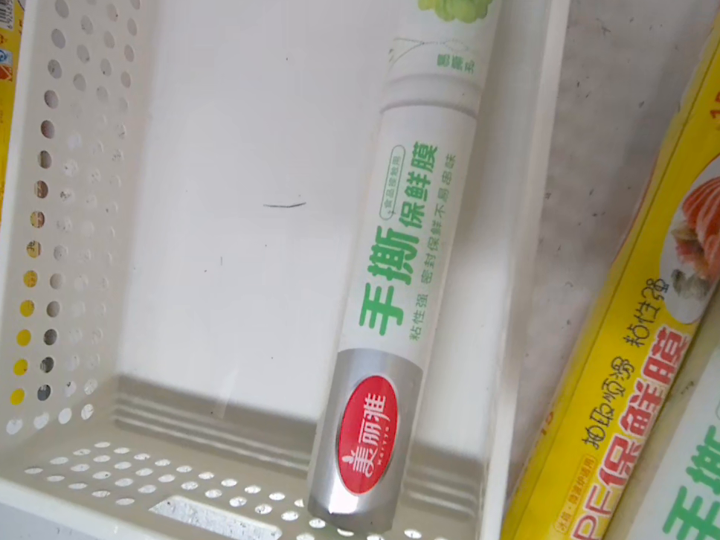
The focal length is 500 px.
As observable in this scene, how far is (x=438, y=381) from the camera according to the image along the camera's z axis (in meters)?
0.263

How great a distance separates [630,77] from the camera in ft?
0.848

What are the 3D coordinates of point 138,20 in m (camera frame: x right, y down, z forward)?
(-0.139, -0.143, 0.320)

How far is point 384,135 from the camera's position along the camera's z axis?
9.49 inches

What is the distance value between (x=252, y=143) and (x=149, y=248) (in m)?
0.091

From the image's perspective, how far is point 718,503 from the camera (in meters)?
0.188

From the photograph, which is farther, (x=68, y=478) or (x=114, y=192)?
(x=114, y=192)

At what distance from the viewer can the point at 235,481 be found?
10.48 inches

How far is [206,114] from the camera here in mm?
312

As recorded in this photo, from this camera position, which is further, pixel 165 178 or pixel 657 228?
pixel 165 178

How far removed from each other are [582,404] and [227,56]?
10.45 inches

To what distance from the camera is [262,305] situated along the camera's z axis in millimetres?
291

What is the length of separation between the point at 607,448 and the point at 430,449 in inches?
3.43

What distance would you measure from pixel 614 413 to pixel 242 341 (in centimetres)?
19.4

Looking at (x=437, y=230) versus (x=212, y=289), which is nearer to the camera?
(x=437, y=230)

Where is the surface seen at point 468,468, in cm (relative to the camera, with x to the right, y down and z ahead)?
(5.7, 9.8, 25.6)

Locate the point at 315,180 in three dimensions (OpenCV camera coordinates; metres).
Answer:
(-0.026, -0.046, 0.290)

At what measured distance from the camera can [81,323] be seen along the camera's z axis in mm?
297

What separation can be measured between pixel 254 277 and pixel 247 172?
0.058 meters

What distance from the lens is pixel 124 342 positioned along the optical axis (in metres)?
0.314

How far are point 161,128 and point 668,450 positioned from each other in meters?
0.315
